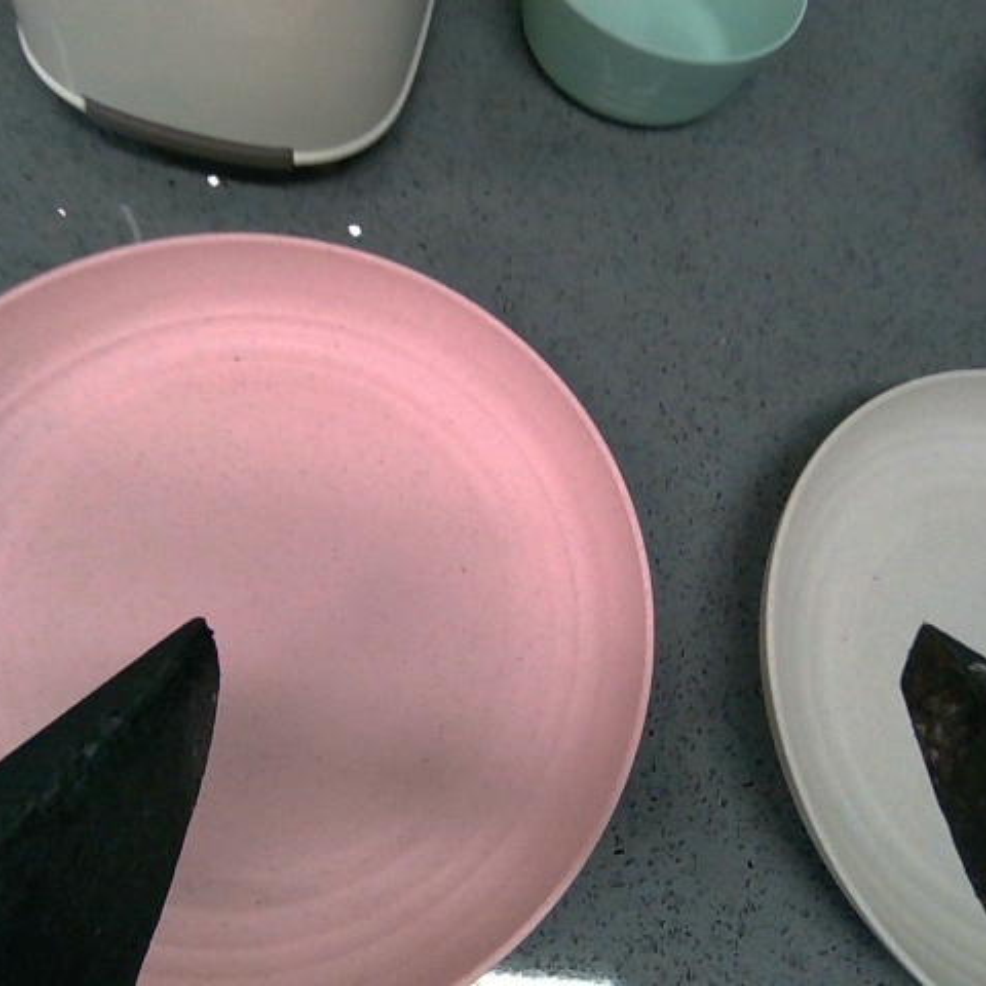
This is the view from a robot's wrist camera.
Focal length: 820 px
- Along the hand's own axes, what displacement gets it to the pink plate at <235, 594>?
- Left: 0.081 metres, down: 0.075 metres and forward: 0.115 metres.
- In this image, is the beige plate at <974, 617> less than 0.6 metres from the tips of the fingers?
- Yes.
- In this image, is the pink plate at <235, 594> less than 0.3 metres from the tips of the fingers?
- Yes.
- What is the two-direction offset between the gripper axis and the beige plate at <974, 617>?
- Right: 0.162 metres and down: 0.107 metres.
